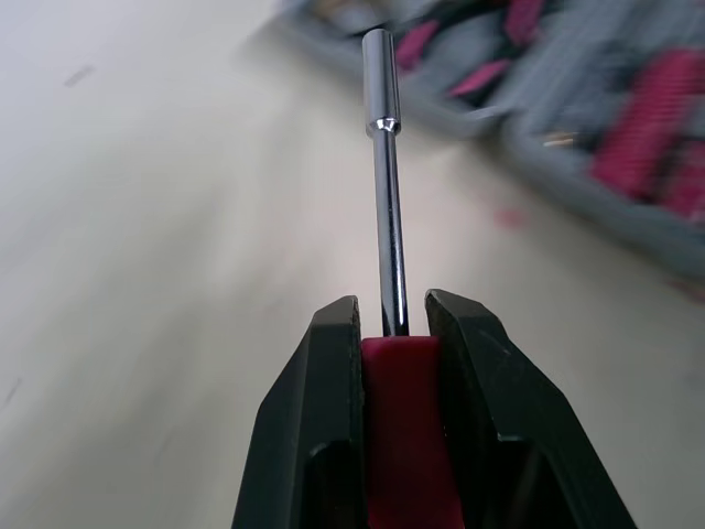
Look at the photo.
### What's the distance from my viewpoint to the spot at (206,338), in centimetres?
15.7 cm

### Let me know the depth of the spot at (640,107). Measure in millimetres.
187 mm

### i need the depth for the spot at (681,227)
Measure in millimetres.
160 mm

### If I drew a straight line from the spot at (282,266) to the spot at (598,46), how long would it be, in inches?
7.1 in

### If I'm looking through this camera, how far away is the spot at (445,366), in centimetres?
7.9 cm

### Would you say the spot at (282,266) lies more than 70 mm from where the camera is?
Yes

